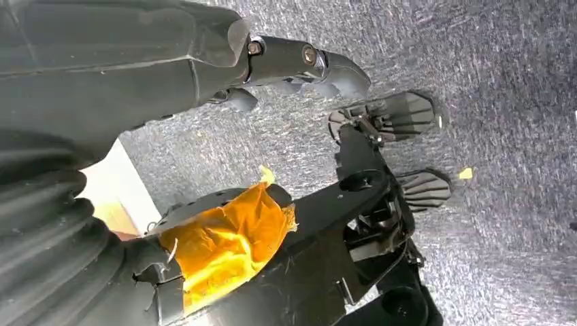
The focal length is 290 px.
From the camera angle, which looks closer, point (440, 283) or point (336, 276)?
point (336, 276)

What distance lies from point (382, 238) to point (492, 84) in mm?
490

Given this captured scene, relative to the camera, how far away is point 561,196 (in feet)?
1.992

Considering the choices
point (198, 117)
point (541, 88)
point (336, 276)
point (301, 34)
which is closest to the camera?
point (336, 276)

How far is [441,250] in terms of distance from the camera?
0.813 meters

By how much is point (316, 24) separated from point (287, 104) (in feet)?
0.806

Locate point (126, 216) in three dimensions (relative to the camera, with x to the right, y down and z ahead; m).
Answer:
(-0.979, 0.307, 1.705)

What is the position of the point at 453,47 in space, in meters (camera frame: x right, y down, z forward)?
(0.328, -0.240, 0.589)

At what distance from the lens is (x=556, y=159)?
1.911ft

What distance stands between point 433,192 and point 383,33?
404 millimetres

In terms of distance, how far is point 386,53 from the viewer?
0.667 metres

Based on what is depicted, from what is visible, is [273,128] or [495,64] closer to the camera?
[495,64]

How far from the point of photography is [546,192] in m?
0.619

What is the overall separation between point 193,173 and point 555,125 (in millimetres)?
1259

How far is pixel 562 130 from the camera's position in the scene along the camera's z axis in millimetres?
556

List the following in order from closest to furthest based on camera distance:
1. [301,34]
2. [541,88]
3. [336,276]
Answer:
[336,276] < [541,88] < [301,34]

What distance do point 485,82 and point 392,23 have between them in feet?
0.748

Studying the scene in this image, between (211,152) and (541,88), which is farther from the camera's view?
(211,152)

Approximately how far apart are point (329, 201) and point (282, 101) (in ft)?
2.072

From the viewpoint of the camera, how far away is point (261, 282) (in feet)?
0.757

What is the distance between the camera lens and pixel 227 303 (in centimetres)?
21.9

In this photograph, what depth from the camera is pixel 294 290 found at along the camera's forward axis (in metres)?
0.247

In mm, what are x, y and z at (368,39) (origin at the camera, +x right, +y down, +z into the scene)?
(175, -292, 675)
